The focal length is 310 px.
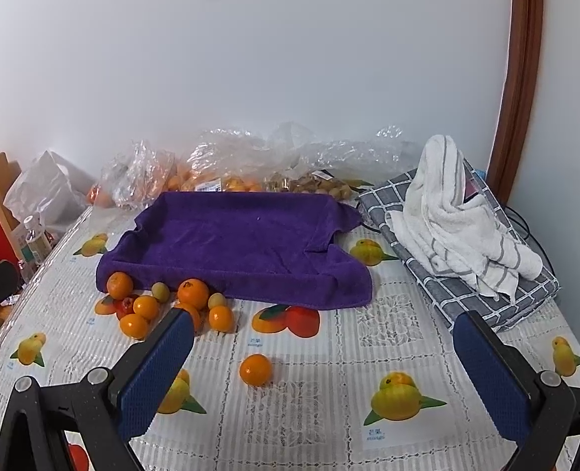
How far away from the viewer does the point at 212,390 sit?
0.961ft

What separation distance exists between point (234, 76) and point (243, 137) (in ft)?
0.436

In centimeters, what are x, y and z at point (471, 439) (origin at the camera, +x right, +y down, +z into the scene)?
(17.1, 20.7, 21.4)

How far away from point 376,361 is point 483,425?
0.144 metres

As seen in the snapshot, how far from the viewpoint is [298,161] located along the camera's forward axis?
56.4 centimetres

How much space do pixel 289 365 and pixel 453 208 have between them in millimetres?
291

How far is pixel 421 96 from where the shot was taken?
54.5 centimetres

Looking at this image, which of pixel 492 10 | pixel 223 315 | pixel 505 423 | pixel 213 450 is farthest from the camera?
pixel 492 10

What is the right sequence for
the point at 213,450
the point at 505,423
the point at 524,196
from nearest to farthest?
the point at 505,423, the point at 213,450, the point at 524,196

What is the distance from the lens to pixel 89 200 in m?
0.598

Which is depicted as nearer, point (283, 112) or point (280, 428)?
point (280, 428)

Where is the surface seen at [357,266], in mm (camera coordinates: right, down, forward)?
(86, 40, 384)

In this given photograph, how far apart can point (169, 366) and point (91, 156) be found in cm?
81.3

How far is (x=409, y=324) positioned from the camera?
0.345m

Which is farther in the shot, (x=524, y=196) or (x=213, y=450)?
(x=524, y=196)

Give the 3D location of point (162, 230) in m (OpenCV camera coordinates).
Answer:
(-0.229, -0.007, 0.519)

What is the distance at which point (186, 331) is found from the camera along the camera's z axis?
107 millimetres

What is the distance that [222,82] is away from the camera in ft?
1.850

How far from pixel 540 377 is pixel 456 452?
0.245 meters

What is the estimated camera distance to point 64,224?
0.634 meters

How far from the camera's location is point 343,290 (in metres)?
0.377

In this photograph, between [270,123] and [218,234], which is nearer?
[218,234]

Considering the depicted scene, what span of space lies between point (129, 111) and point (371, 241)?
1.986ft
